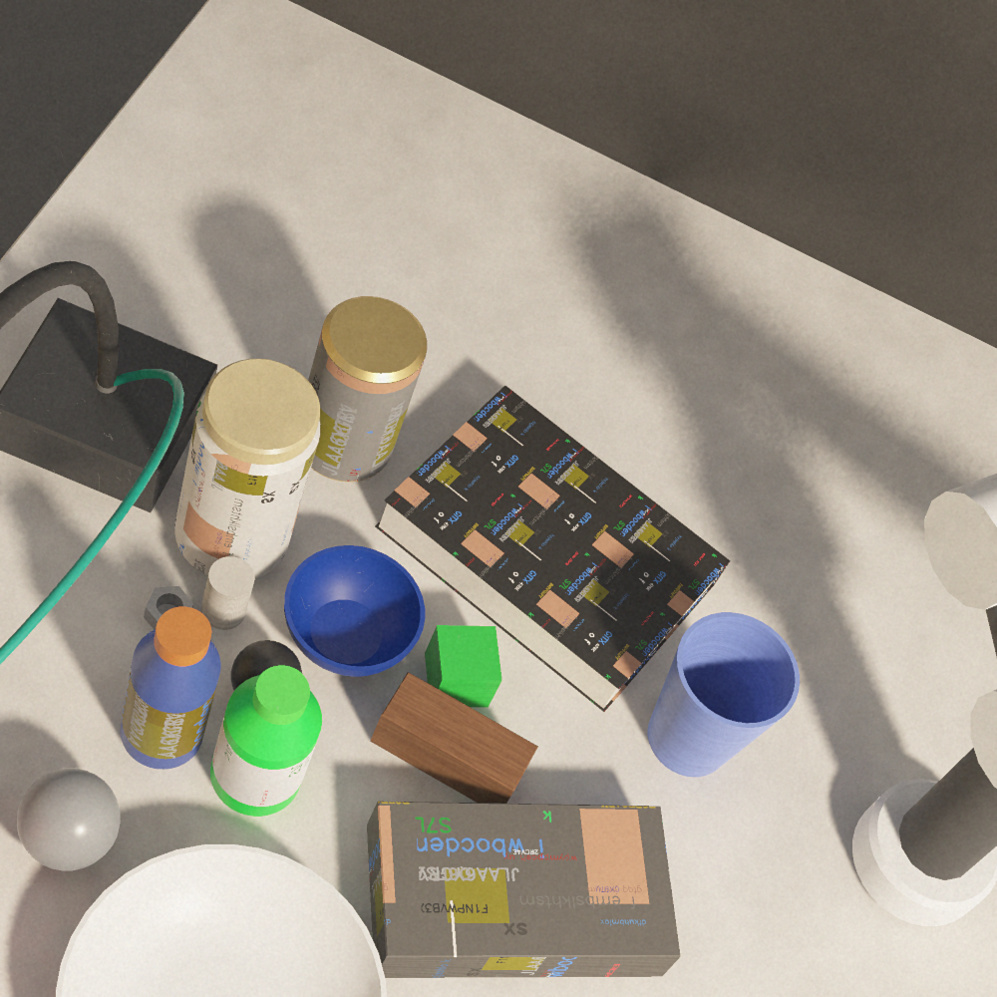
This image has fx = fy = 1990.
Input: What is the depth value of the cup at pixel (726, 683), in meters? Answer in a sentence.
Output: The distance between the camera and the cup at pixel (726, 683) comes out to 1.25m.
Input: How far off is the bottle at pixel (170, 690) from whoever took this picture, in meters? Answer in a sentence.
Output: The bottle at pixel (170, 690) is at a depth of 1.09m.
Input: Find the distance between the book at pixel (551, 545) and the spot at pixel (969, 855). In meters, please. Answer in a sentence.
Output: As the crow flies, the book at pixel (551, 545) to the spot at pixel (969, 855) is 0.32m.
Input: Could you work out the distance between the cup at pixel (726, 683) and the block at pixel (465, 663), in meters? Answer in a sentence.
Output: A straight line from the cup at pixel (726, 683) to the block at pixel (465, 663) would be 0.17m long.
Input: How far from the spot at pixel (639, 904) is the bottle at pixel (170, 690), in meters? Answer in a sentence.
Output: The spot at pixel (639, 904) lies at a distance from the bottle at pixel (170, 690) of about 0.30m.
